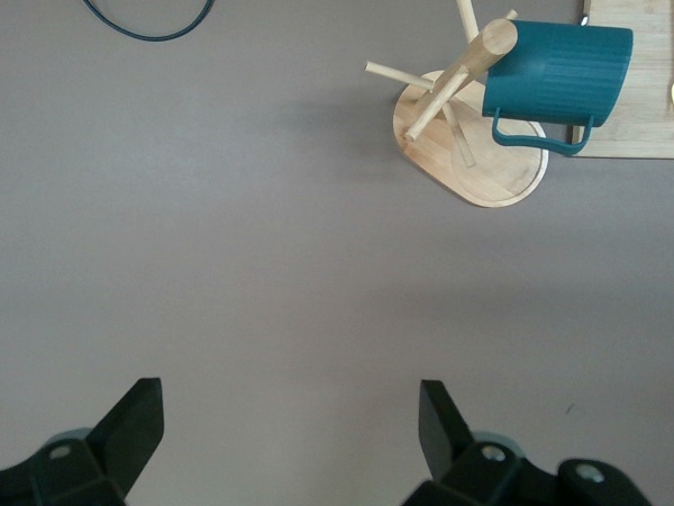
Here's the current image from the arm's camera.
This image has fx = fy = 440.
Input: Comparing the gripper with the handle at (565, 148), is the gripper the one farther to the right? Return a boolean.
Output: False
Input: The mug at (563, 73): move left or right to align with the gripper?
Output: Left
